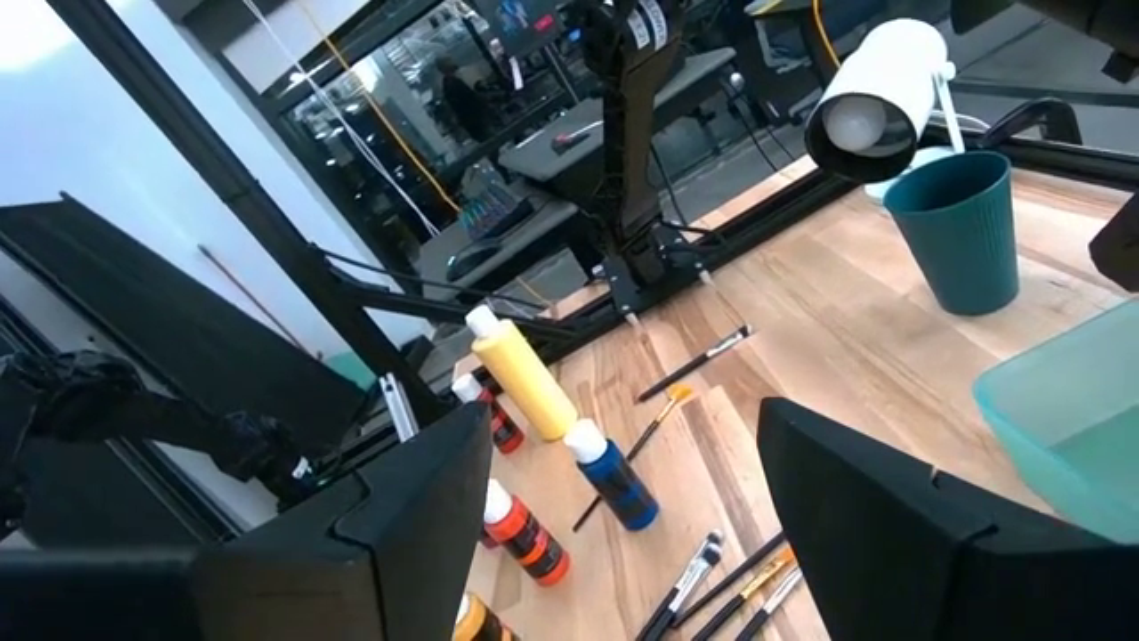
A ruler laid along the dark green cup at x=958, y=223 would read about 12.2 cm.
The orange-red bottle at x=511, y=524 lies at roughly 43.8 cm from the camera.
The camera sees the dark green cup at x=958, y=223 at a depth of 40.0 cm.
